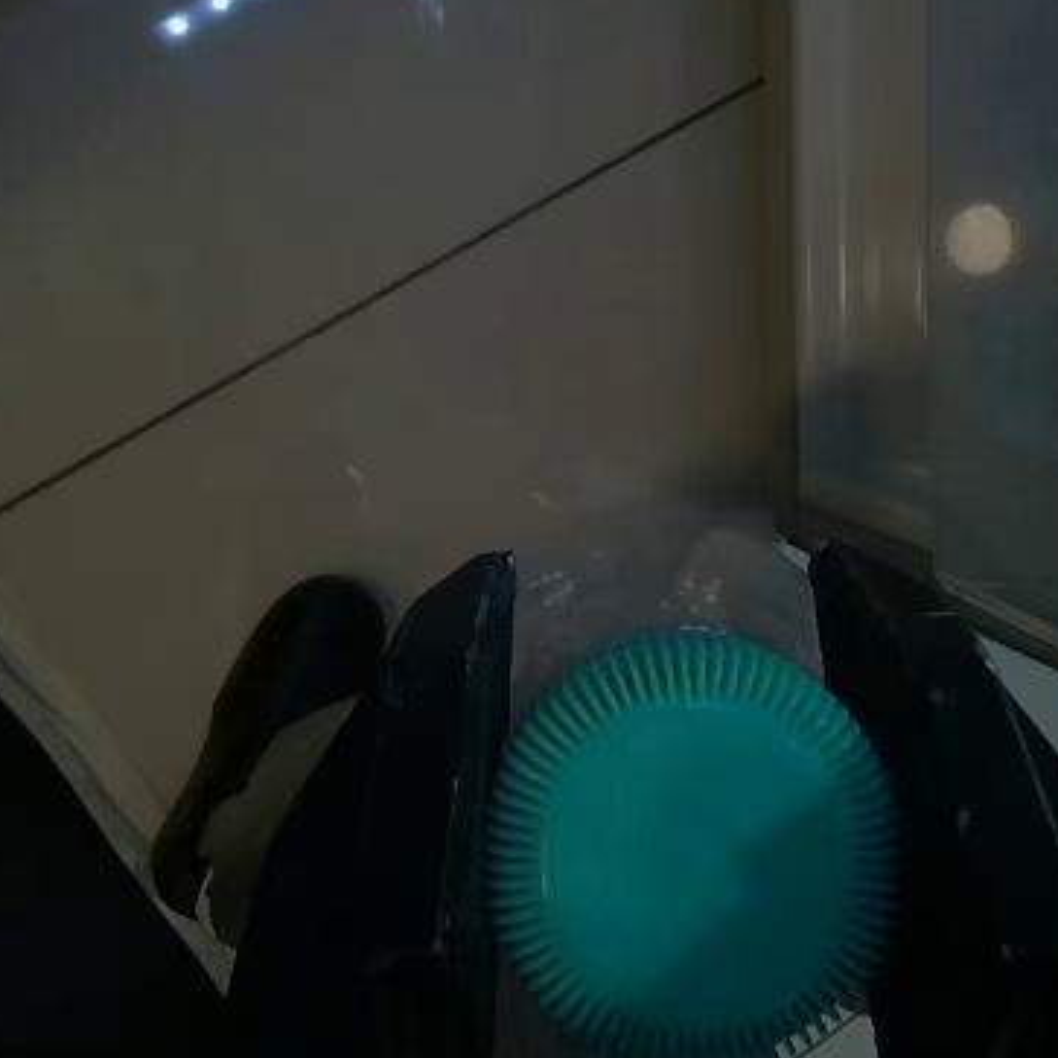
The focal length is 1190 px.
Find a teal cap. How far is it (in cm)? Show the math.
Pixel: (692, 858)
Edges: (494, 846), (893, 846)
Size in the image = 893 - 494 = 399 px
Actual size ≈ 2.7 cm
Depth = focal length × actual size / size in the image = 1190 × 2.7 / 399 = 8.1 cm
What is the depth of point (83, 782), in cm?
66.5
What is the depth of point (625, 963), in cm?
7.8
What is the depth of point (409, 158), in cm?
64.5
